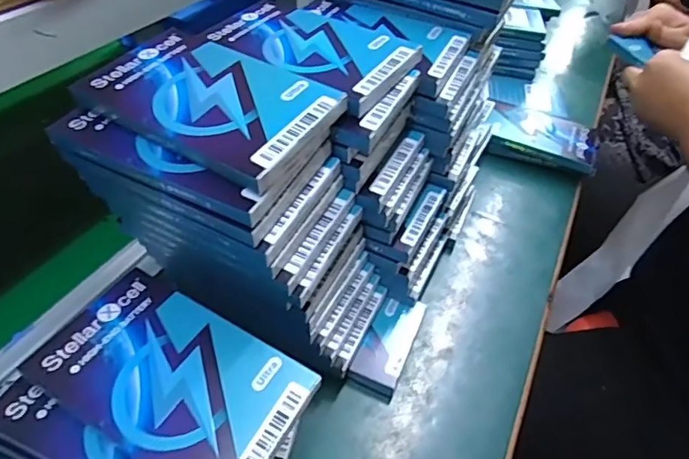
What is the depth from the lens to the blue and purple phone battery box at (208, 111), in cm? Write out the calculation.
Opposite edges: (109, 63), (315, 148)
Physical size across the view ~ 12.5 cm
Size in pixels = sqrt((315 - 109)**2 + (148 - 63)**2) = 223 px
Focal length ~ 500 px
Distance = focal length * physical size / size in pixels = 500 * 12.5 / 223 = 28.0 cm
